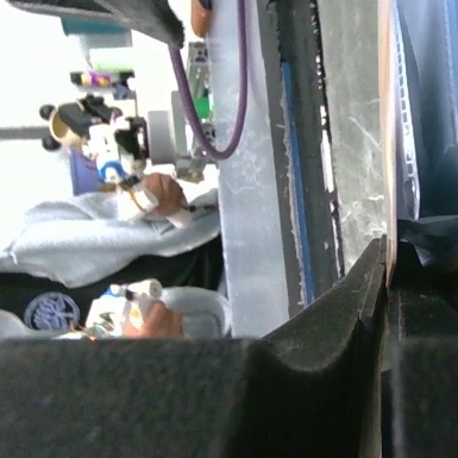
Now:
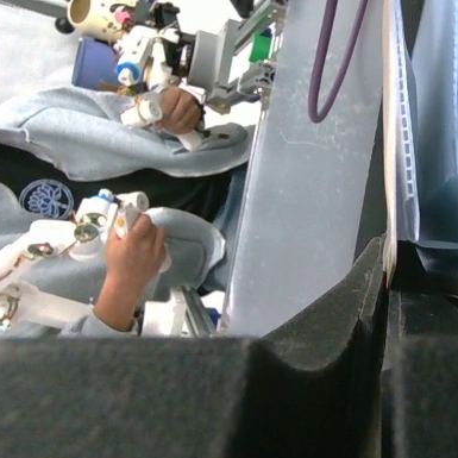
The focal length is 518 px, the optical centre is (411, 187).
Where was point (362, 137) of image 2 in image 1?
[268, 168]
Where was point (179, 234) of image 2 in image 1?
[186, 310]
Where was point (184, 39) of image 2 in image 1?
[135, 123]
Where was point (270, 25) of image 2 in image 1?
[205, 84]
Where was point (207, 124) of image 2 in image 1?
[189, 198]
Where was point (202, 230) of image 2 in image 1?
[208, 300]
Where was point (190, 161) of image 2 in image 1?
[179, 236]
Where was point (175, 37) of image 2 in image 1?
[126, 124]
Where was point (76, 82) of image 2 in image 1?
[76, 193]
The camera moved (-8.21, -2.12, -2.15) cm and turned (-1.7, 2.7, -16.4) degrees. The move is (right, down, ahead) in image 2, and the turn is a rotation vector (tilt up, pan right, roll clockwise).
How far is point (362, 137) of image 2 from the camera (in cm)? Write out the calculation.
Match in image 1: (268, 168)
Lens distortion: small
With the camera's turn undone = (268, 168) rotated by (1.7, -2.7, 16.4) degrees = (255, 109)
Shift in x = 255 - 362 = -107 px
Pixels from centre = 255 - 411 = -156 px
Depth = (focal length * move right - pixels from centre * move ahead) / shift = (518 * (-8.21) - (-156) * (-2.15)) / (-107) = (-4252.78 - 335.4) / (-107) = -4588.18 / (-107) = 42.9 cm
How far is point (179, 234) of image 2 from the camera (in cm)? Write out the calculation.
Match in image 1: (186, 310)
Lens distortion: small
With the camera's turn undone = (186, 310) rotated by (1.7, -2.7, 16.4) degrees = (134, 224)
Shift in x = 134 - 179 = -45 px
Pixels from centre = 134 - 411 = -277 px
Depth = (focal length * move right - pixels from centre * move ahead) / shift = (518 * (-8.21) - (-277) * (-2.15)) / (-45) = (-4252.78 - 595.55) / (-45) = -4848.33 / (-45) = 107.7 cm
